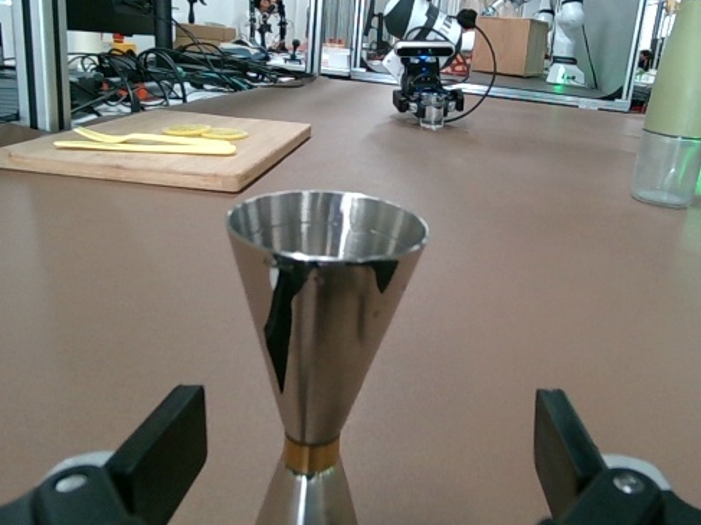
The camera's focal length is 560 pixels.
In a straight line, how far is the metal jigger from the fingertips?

7.4 centimetres

